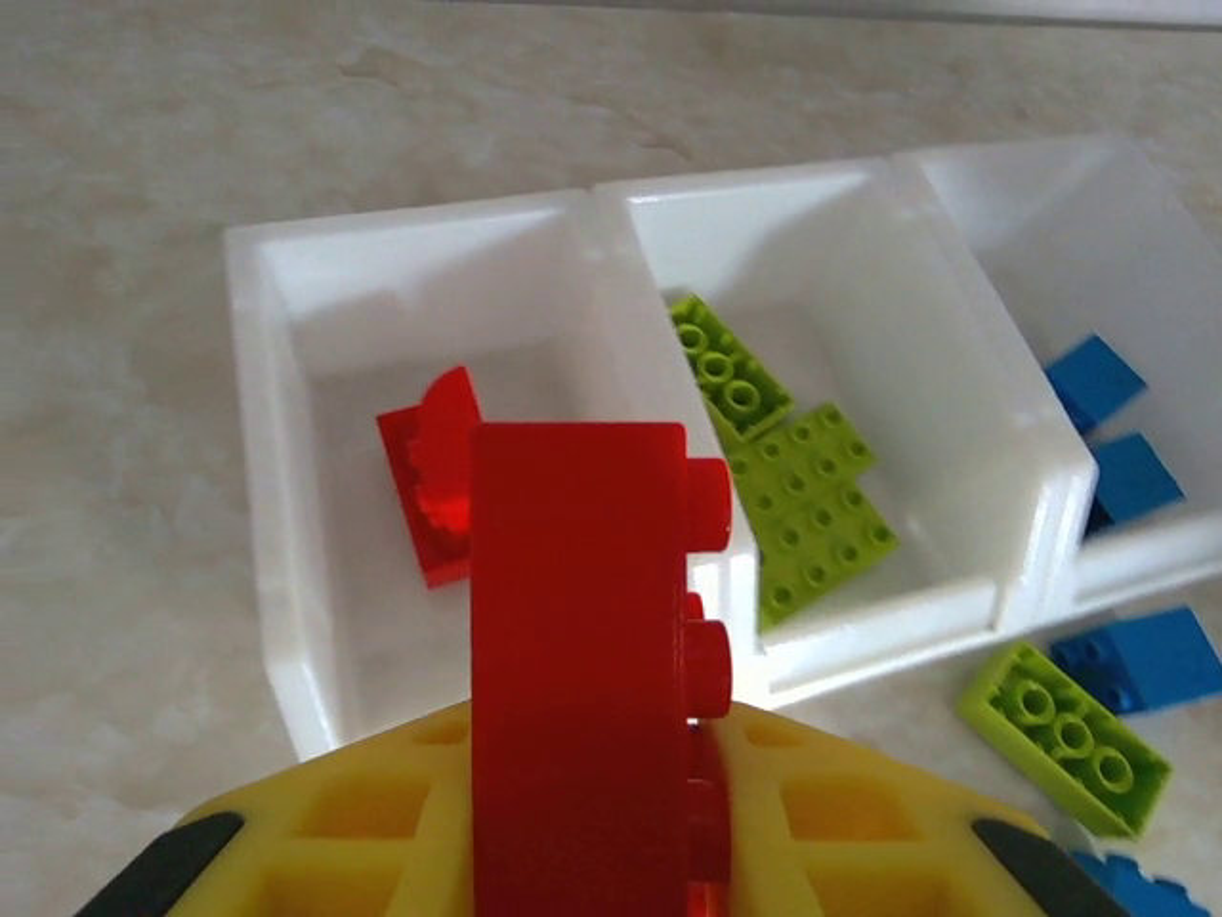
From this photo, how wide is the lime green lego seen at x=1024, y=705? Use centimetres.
I'd say 3.7 centimetres.

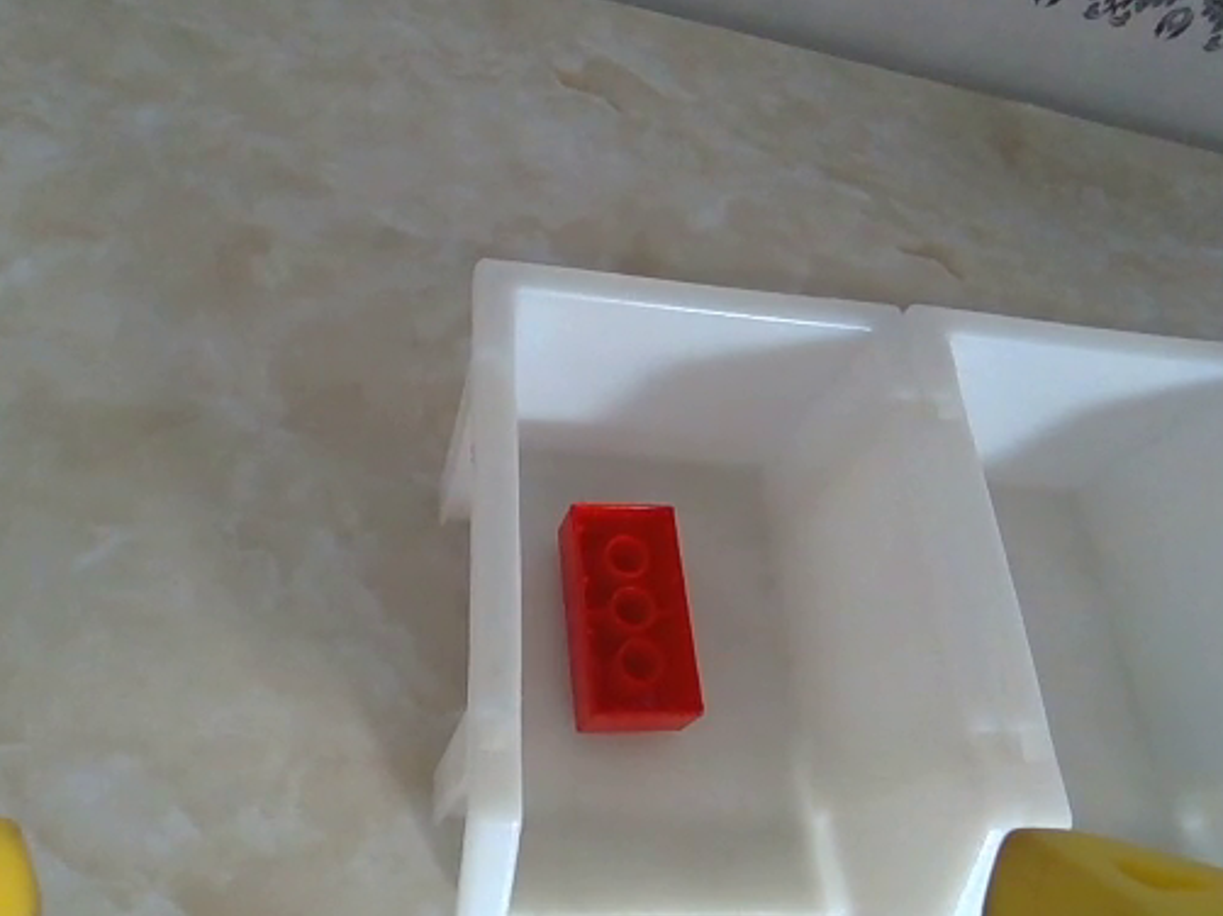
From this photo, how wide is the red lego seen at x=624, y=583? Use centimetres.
I'd say 3.5 centimetres.

